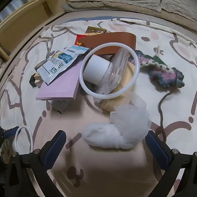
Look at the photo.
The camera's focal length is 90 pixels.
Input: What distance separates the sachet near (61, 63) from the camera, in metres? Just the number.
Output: 0.131
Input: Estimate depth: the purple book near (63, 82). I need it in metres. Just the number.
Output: 0.118
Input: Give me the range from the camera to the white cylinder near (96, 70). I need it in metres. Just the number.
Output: 0.110
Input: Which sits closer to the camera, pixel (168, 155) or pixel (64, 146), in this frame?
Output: pixel (168, 155)
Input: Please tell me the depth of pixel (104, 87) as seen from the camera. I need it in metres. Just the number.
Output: 0.107
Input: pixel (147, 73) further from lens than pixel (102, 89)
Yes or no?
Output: yes
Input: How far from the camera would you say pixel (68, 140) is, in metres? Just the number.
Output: 0.118
